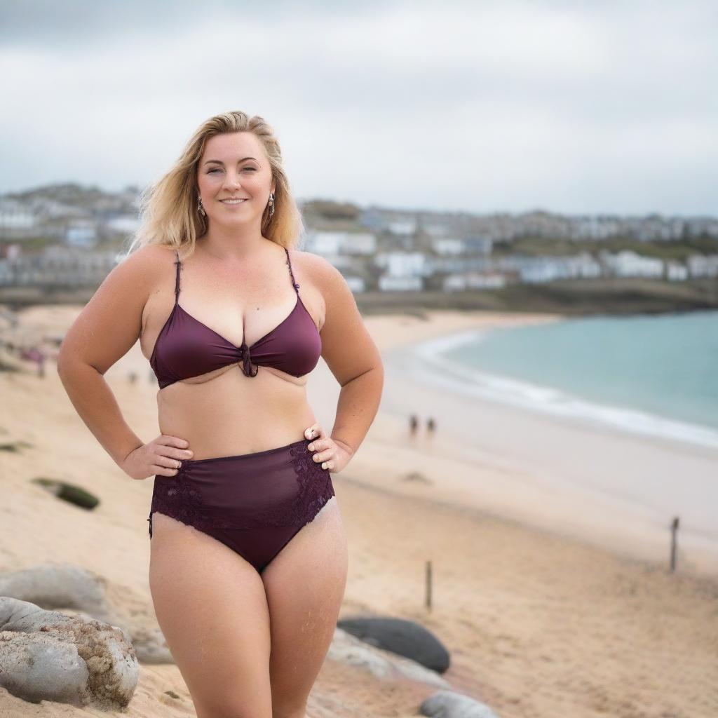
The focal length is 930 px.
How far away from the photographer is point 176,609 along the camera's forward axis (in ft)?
8.04

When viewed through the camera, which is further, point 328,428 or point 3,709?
point 328,428

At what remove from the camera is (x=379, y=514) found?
1313 cm

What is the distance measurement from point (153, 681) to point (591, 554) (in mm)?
8395

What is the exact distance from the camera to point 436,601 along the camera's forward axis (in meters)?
9.41

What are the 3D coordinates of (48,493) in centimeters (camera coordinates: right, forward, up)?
(-321, 957, -139)

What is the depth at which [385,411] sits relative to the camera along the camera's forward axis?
24875mm

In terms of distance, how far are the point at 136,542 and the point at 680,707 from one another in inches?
195

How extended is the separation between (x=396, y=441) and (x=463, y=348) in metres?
30.4

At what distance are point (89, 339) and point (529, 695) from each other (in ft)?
18.3

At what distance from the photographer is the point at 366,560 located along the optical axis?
35.1ft

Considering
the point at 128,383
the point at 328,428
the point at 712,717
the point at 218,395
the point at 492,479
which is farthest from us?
the point at 128,383

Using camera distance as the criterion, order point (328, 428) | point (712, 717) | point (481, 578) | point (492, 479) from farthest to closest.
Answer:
point (328, 428) > point (492, 479) > point (481, 578) > point (712, 717)

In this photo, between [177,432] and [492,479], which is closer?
[177,432]

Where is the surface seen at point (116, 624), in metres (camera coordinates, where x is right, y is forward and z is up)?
(-1.37, 5.23, -1.50)

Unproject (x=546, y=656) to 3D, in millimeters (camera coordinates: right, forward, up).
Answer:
(1627, 8047, -2583)

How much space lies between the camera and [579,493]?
1620 cm

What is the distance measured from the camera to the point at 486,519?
1353 cm

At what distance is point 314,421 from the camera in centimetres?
270

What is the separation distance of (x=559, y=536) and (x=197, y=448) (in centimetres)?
1113

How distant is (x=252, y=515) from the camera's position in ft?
8.23

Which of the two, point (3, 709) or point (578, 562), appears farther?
point (578, 562)

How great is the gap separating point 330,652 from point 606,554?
22.5 feet
